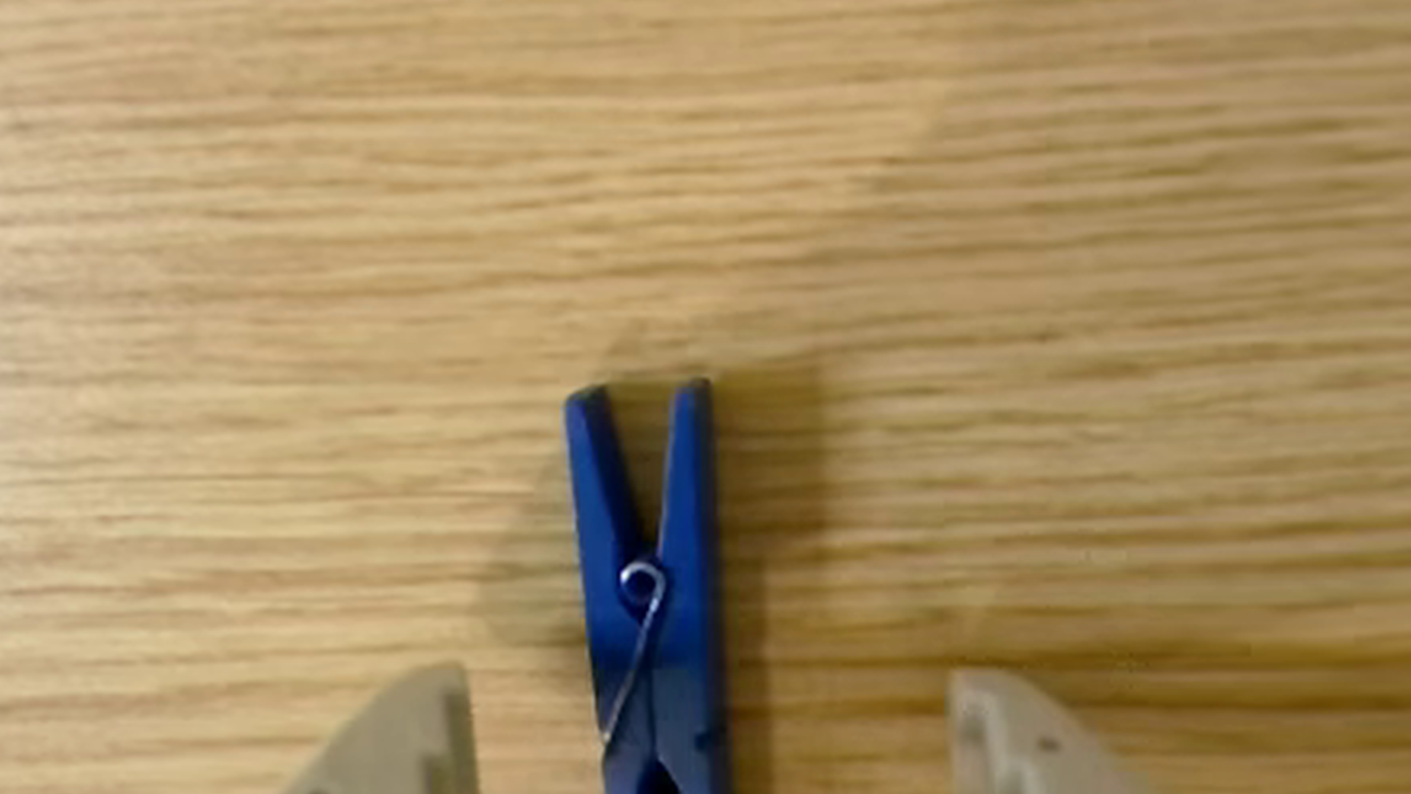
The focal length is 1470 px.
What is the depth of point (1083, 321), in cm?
12.9
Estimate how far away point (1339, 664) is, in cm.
12.7
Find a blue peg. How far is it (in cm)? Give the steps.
Location: (657, 651)
Endpoints: (588, 660), (726, 651)
Size in pixels = sqrt((726 - 588)**2 + (660 - 651)**2) = 138 px
Real size ~ 1.3 cm
Distance = focal length * real size / size in pixels = 1470 * 1.3 / 138 = 13.8 cm
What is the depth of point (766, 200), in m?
0.134
